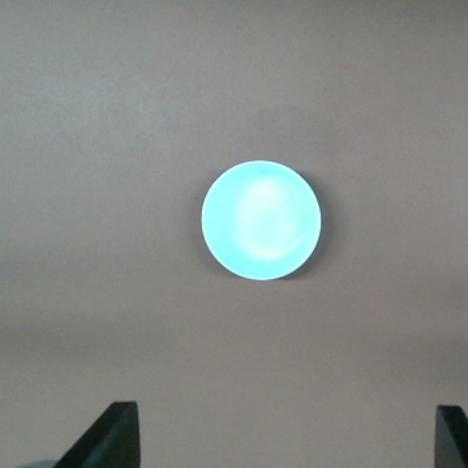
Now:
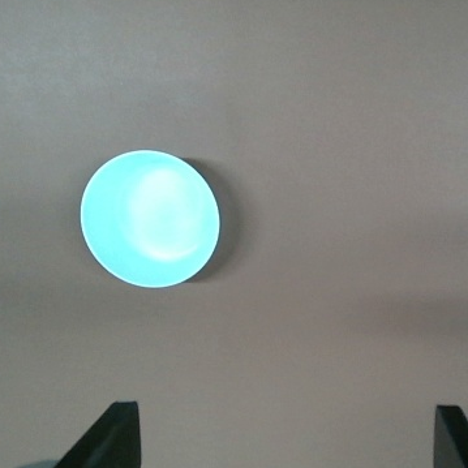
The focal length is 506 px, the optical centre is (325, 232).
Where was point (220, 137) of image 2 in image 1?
[318, 151]
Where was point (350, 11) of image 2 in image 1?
[430, 44]
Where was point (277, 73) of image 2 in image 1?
[368, 97]
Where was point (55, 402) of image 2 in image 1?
[162, 388]
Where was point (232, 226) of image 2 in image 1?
[327, 229]
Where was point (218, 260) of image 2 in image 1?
[314, 258]
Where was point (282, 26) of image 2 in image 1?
[373, 58]
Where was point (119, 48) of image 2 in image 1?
[235, 77]
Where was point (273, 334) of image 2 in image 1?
[359, 326]
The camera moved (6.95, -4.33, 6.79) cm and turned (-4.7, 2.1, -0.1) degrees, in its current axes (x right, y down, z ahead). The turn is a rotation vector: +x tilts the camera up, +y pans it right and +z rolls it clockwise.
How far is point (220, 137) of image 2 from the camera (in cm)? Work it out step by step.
In image 1: (318, 151)
Lens distortion: small
Without the rotation = (318, 151) rotated by (4.7, -2.1, 0.1) degrees = (299, 108)
Disparity in x = 299 - 220 = 79 px
Pixels from centre = 299 - 325 = -26 px
Depth = (focal length × move right - pixels from centre × move ahead) / disparity = (506 × 6.95 - (-26) × 6.79) / 79 = (3516.7 - (-176.54)) / 79 = 3693.24 / 79 = 46.7 cm
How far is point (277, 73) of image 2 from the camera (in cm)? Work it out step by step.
In image 1: (368, 97)
Lens distortion: small
Without the rotation = (368, 97) rotated by (4.7, -2.1, 0.1) degrees = (351, 52)
Disparity in x = 351 - 277 = 74 px
Pixels from centre = 351 - 325 = 26 px
Depth = (focal length × move right - pixels from centre × move ahead) / disparity = (506 × 6.95 - 26 × 6.79) / 74 = (3516.7 - 176.54) / 74 = 3340.16 / 74 = 45.1 cm
